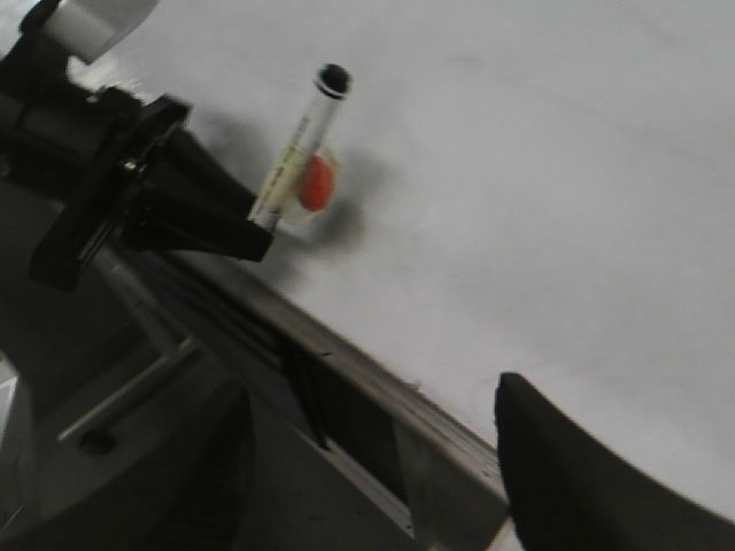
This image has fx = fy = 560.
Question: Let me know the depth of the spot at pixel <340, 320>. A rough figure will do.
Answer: It's roughly 34 centimeters from the lens.

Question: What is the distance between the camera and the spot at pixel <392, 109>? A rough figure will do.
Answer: Estimated at 32 centimeters.

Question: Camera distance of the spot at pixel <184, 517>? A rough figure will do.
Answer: Close to 8 centimeters.

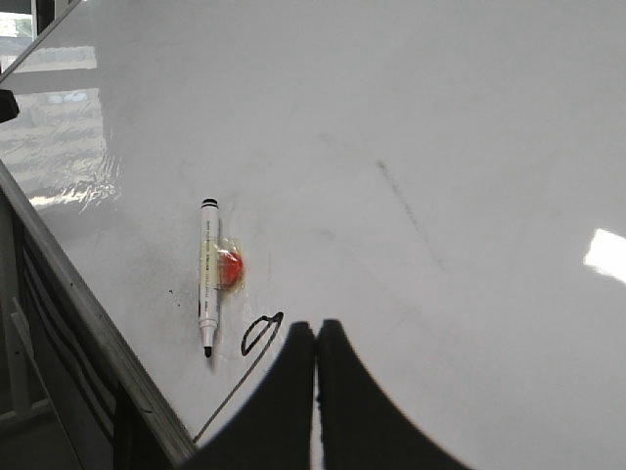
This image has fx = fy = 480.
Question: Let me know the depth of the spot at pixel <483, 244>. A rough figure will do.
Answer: It's roughly 32 centimeters from the lens.

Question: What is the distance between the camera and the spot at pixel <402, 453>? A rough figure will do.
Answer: Estimated at 6 centimeters.

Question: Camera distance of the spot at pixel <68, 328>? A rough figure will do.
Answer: Close to 61 centimeters.

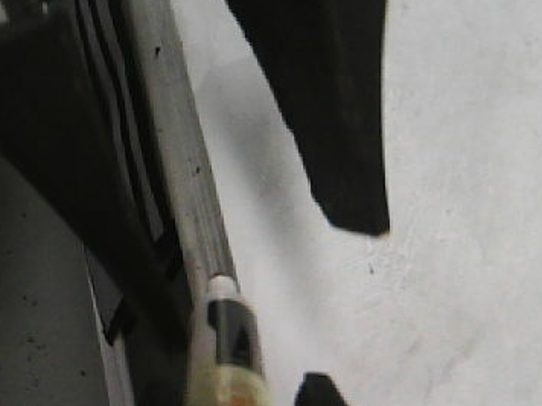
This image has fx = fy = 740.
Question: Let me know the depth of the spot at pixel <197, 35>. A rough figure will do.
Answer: It's roughly 34 centimeters from the lens.

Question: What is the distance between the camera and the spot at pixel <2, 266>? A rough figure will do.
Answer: Estimated at 120 centimeters.

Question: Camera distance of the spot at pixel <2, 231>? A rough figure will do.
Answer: Close to 122 centimeters.

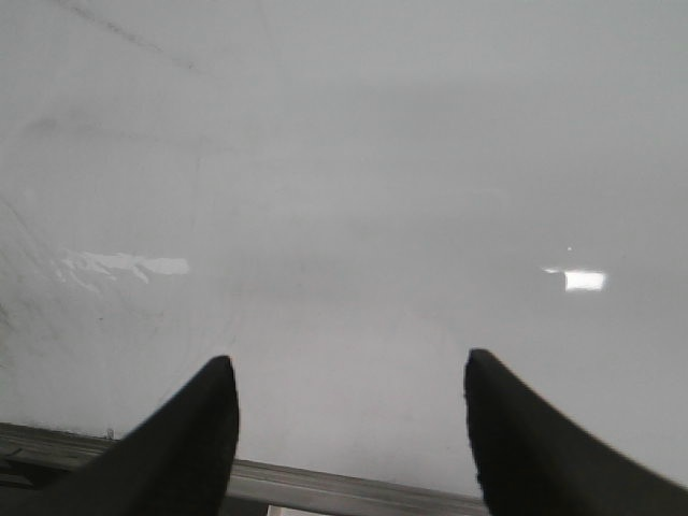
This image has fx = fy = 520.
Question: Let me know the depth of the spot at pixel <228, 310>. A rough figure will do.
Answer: It's roughly 28 centimeters from the lens.

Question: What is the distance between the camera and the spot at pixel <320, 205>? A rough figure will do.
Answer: Estimated at 27 centimeters.

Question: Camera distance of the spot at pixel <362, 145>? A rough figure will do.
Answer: Close to 26 centimeters.

